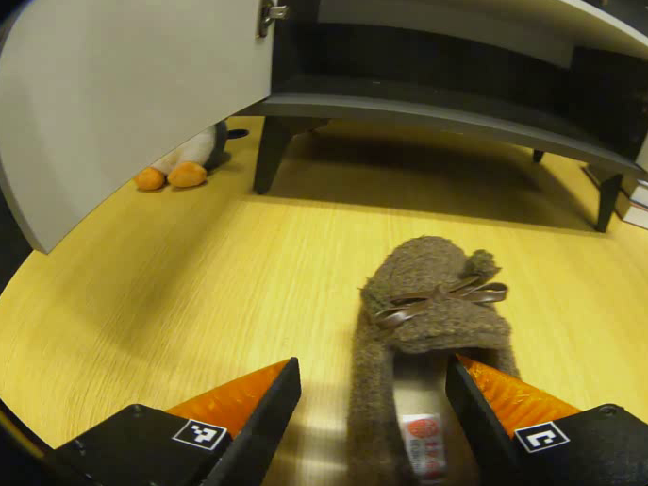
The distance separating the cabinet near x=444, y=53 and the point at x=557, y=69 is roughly 23 cm.
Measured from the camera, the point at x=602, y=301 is 21 cm away.
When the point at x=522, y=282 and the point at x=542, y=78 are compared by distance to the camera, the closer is the point at x=522, y=282.
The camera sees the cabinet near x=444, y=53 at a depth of 38 cm.
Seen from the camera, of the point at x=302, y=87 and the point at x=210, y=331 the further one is the point at x=302, y=87.
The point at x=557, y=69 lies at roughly 34 cm from the camera.
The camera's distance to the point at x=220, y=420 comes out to 9 cm.
